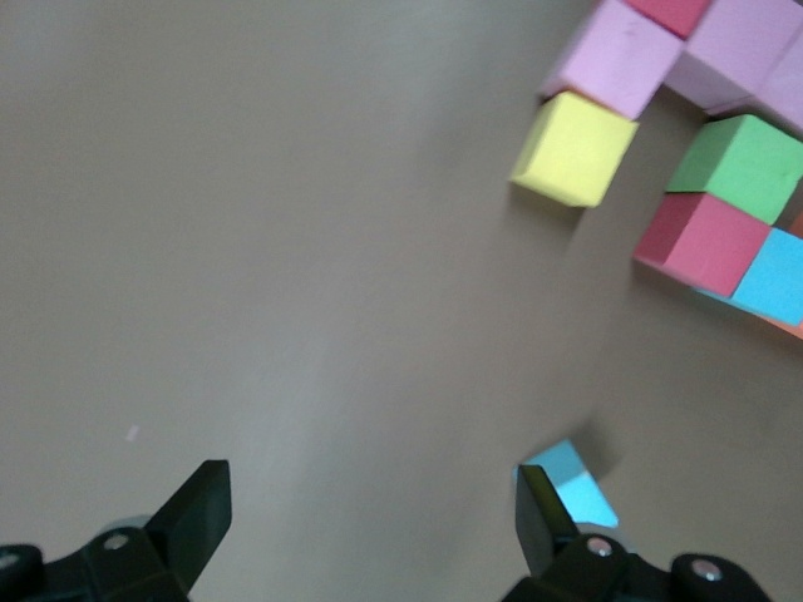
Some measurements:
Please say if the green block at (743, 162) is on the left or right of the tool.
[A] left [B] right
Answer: [B]
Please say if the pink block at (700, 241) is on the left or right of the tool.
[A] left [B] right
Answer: [B]
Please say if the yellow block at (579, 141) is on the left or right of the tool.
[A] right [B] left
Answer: [A]
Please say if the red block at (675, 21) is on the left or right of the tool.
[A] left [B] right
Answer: [B]
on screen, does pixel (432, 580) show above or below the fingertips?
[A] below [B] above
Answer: [A]
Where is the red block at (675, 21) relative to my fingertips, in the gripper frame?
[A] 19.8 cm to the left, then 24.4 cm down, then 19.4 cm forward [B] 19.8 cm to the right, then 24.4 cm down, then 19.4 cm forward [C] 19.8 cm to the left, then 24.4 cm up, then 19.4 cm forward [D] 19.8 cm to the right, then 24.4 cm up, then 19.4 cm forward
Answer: [D]
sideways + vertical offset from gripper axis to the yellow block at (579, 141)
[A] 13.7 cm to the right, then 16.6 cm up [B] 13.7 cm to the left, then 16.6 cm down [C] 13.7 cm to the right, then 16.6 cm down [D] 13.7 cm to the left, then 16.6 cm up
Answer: [A]
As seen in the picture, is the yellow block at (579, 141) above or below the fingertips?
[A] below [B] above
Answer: [B]
